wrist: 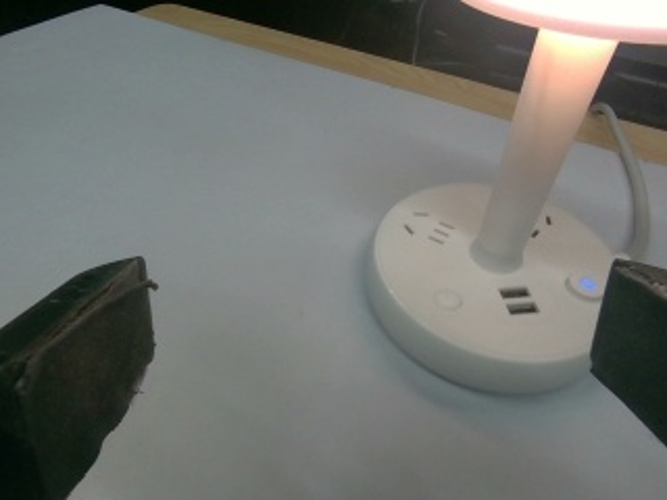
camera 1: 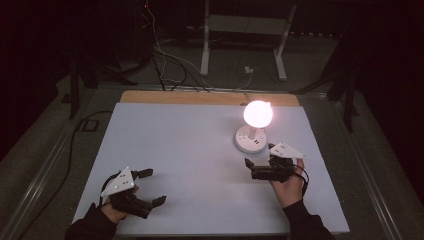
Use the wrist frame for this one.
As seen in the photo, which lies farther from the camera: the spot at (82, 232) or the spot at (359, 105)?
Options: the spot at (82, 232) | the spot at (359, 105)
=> the spot at (359, 105)
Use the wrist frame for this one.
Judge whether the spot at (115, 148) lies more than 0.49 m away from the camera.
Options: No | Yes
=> No
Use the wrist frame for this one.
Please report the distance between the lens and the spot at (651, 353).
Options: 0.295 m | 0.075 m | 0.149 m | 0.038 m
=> 0.075 m
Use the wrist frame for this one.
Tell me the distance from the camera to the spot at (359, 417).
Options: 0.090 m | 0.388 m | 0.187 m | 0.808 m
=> 0.187 m
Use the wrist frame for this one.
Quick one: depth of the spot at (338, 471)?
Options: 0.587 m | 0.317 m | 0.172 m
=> 0.172 m
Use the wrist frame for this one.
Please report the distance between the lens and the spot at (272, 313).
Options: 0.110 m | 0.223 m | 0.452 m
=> 0.223 m
